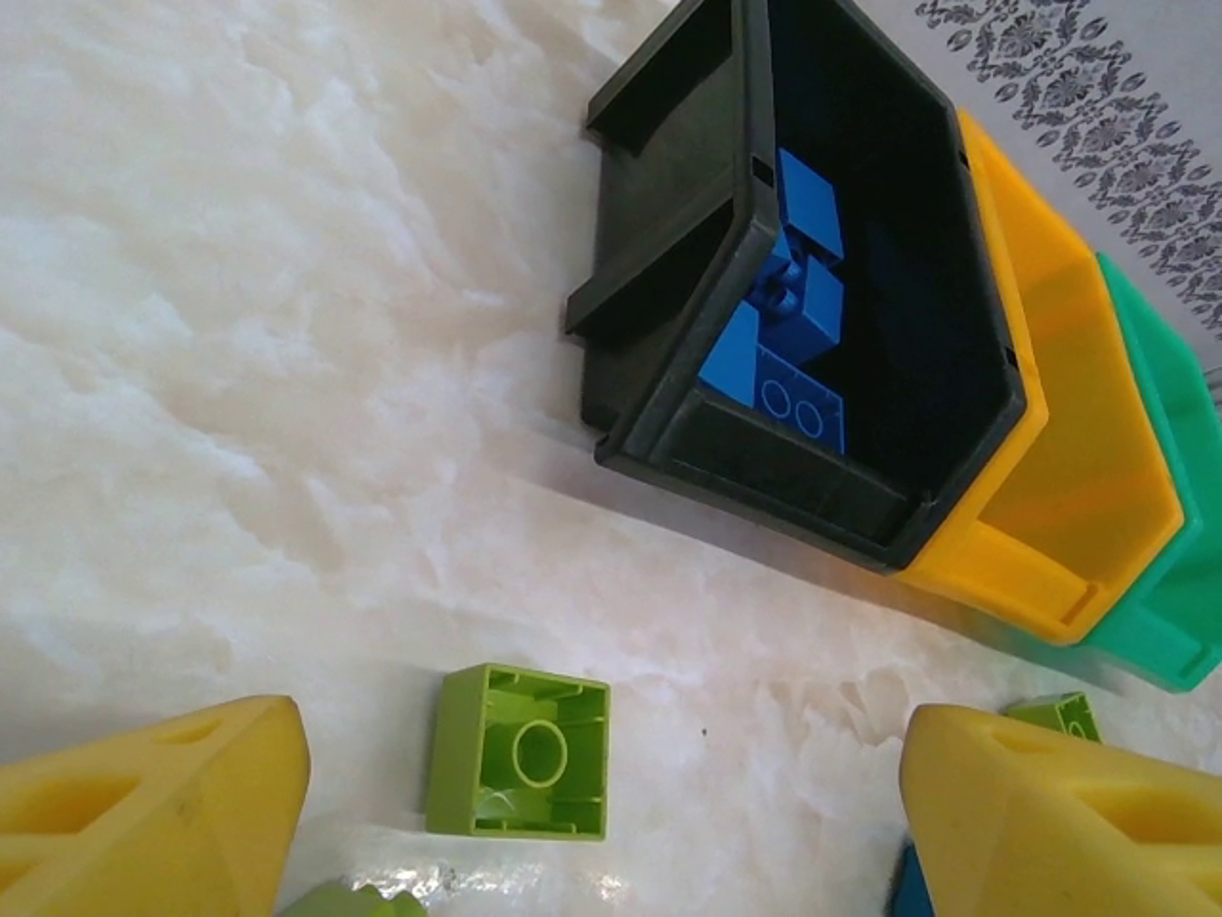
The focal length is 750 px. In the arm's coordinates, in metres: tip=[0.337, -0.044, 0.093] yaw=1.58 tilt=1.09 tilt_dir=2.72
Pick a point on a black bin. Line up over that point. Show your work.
Black bin: pixel (736, 81)
Going straight down, the gripper lands at: (353, 781)
Gap right in the picture ~ 0.040 m
Gap up in the picture ~ 0.161 m
Picture right, in the arm's axes = (cos(yaw), sin(yaw)) = (cos(1.58), sin(1.58)) = (-0.009, 1.000)
Picture up, in the arm's axes = (-sin(yaw), cos(yaw)) = (-1.000, -0.009)
Move = gap right * picture right + gap up * picture up = 0.040 * (-0.009, 1.000) + 0.161 * (-1.000, -0.009) = (-0.161, 0.039) m
Goal = tip + move = (0.337, -0.044) + (-0.161, 0.039) = (0.176, -0.005) m
Distance to move = sqrt((-0.161)**2 + 0.039**2) = 0.166 m
Lined up before the move (within 0.02 m)? 0.166 >= 0.02, so no
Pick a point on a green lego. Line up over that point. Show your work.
Green lego: pixel (520, 740)
Going straight down, the gripper lands at: (353, 781)
Gap right in the picture ~ 0.028 m
Gap up in the picture ~ 0.009 m
Picture right, in the arm's axes = (cos(yaw), sin(yaw)) = (cos(1.58), sin(1.58)) = (-0.009, 1.000)
Picture up, in the arm's axes = (-sin(yaw), cos(yaw)) = (-1.000, -0.009)
Move = gap right * picture right + gap up * picture up = 0.028 * (-0.009, 1.000) + 0.009 * (-1.000, -0.009) = (-0.009, 0.028) m
Goal = tip + move = (0.337, -0.044) + (-0.009, 0.028) = (0.328, -0.016) m
Distance to move = sqrt((-0.009)**2 + 0.028**2) = 0.029 m
Lined up before the move (within 0.02 m)? 0.029 >= 0.02, so no
